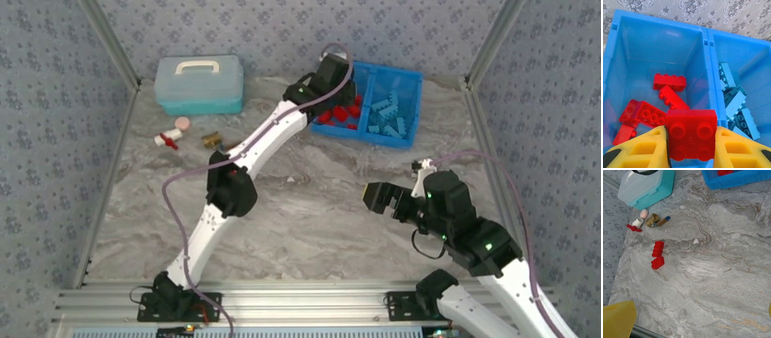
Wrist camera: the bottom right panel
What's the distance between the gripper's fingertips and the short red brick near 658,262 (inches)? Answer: 17.0
